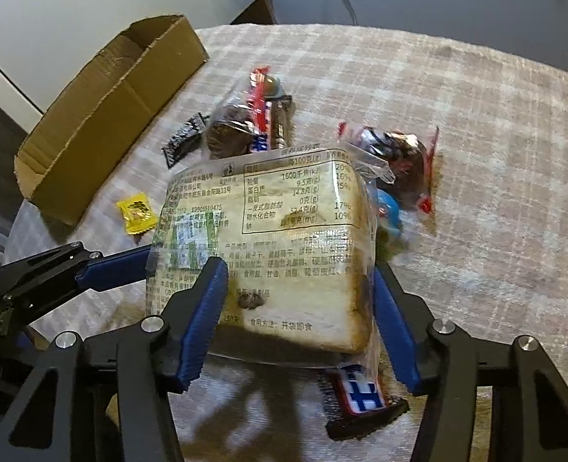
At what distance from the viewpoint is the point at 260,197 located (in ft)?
0.432

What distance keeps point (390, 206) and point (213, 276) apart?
0.102 m

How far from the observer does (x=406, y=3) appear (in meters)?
0.490

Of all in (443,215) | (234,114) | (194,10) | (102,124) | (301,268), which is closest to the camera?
(301,268)

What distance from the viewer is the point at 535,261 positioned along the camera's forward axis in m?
0.128

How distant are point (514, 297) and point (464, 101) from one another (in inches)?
5.61

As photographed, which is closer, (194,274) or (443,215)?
(194,274)

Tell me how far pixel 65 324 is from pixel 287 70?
0.317 m

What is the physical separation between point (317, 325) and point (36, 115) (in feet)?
1.687

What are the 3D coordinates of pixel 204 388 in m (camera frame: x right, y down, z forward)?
(-0.048, 0.097, 0.165)

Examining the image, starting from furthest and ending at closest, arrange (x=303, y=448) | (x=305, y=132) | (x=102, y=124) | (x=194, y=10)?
(x=194, y=10) → (x=102, y=124) → (x=305, y=132) → (x=303, y=448)

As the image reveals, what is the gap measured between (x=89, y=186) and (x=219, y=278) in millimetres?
236

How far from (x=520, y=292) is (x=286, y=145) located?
17.5cm

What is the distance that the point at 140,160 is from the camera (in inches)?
10.65

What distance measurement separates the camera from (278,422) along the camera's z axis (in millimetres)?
145

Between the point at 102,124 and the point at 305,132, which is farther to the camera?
the point at 102,124

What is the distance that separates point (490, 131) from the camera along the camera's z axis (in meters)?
0.166

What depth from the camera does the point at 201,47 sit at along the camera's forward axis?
0.292 meters

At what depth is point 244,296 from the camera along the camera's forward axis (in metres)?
0.123

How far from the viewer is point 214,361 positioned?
171 millimetres

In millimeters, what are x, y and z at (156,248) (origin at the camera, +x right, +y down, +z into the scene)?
(-68, 11, 155)

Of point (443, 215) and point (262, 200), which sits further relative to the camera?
point (443, 215)

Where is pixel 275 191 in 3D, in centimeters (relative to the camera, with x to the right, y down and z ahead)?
(-0.4, -1.7, 13.0)
